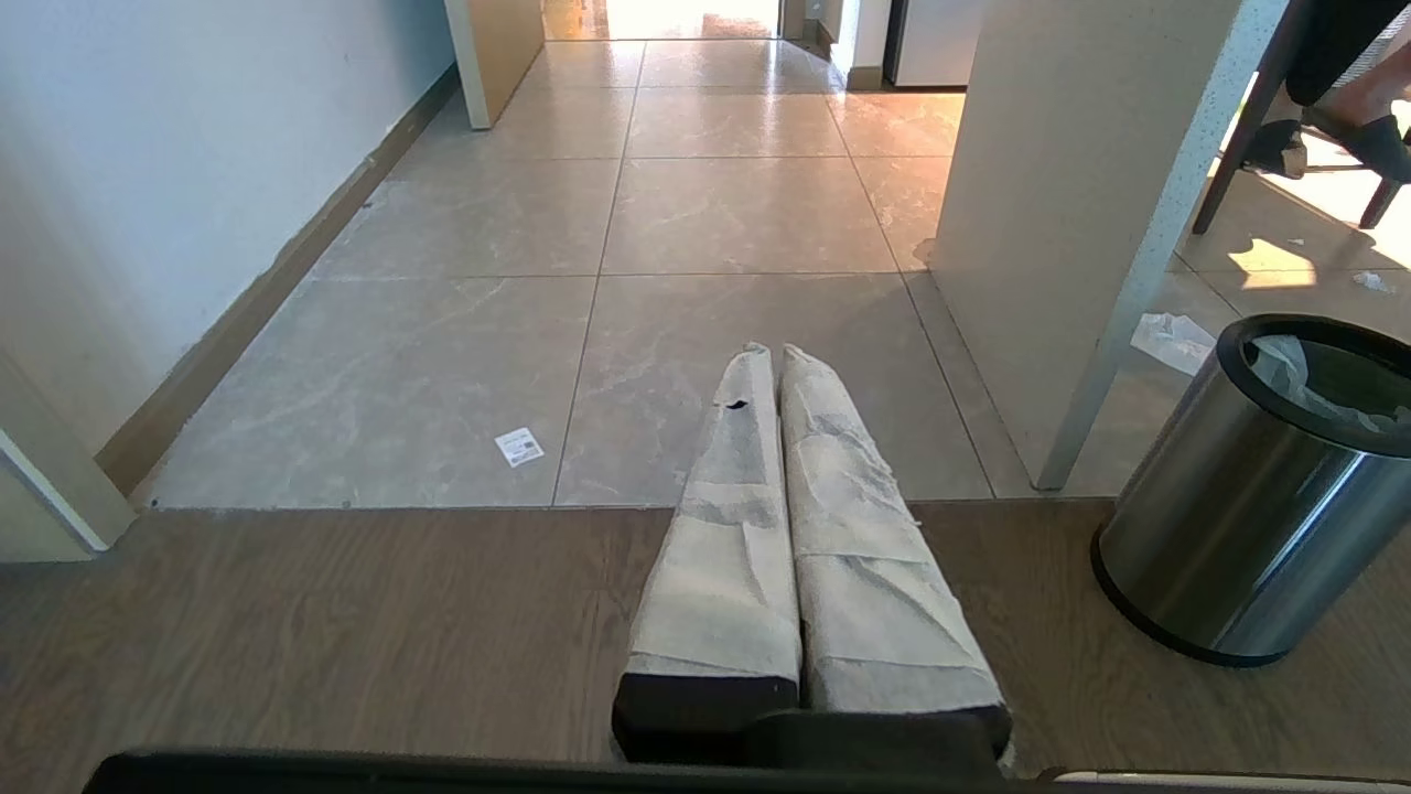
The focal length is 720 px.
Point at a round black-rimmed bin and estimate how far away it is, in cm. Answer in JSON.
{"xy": [1266, 494], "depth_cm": 67.9}
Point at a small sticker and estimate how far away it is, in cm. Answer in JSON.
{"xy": [516, 442], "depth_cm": 109.3}
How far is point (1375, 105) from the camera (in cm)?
149.4
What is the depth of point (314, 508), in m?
0.99
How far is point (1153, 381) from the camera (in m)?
1.20
